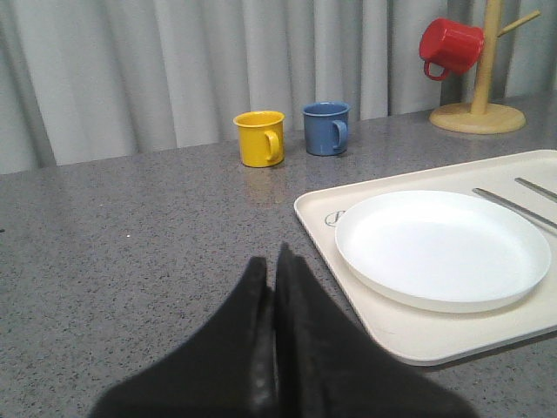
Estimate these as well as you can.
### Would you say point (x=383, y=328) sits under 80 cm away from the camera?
yes

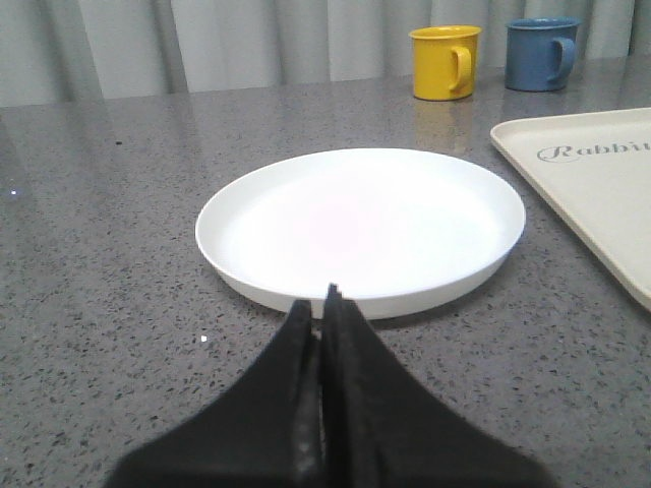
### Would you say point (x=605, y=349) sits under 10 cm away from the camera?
no

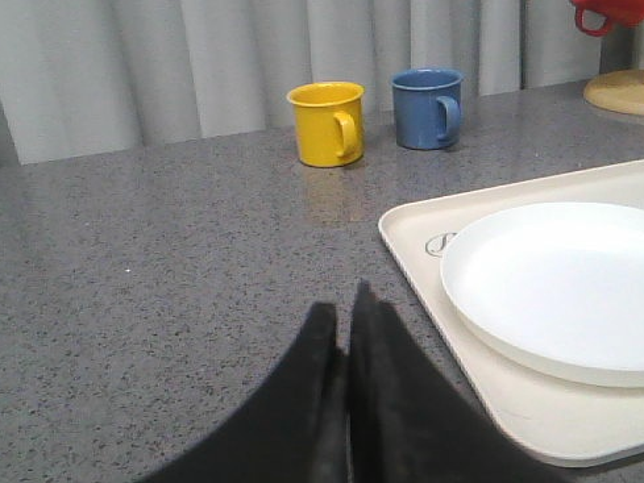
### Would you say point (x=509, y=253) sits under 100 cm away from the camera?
yes

